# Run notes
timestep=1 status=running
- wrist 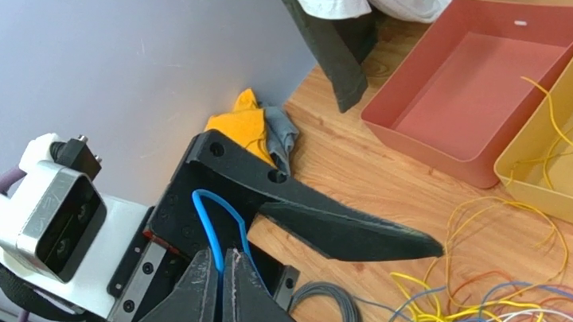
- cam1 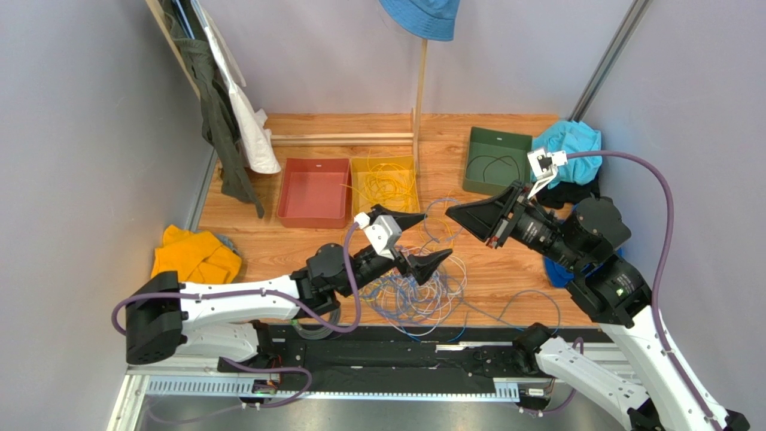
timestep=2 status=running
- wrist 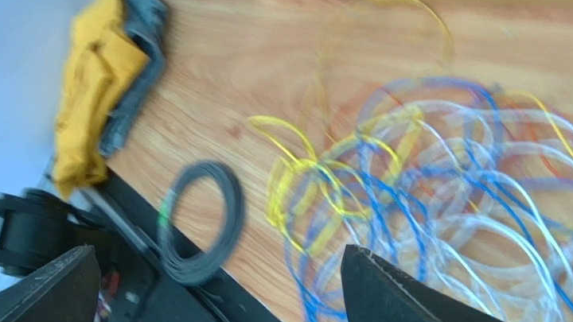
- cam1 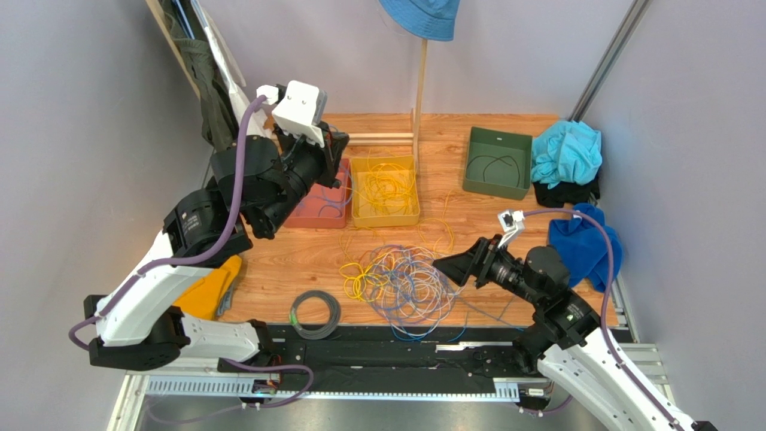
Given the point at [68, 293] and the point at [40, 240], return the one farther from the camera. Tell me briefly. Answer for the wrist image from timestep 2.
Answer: The point at [40, 240] is further away.
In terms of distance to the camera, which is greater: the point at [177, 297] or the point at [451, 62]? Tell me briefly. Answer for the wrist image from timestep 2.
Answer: The point at [177, 297] is further away.
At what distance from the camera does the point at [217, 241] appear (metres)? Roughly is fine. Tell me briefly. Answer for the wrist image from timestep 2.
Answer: Estimated at 0.46 m.
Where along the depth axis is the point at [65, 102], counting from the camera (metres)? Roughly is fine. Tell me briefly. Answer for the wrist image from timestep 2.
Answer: Roughly 0.73 m.
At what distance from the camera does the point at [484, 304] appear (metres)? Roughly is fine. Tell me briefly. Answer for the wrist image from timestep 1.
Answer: I'd estimate 0.51 m.
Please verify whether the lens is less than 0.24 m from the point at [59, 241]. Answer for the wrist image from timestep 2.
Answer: no
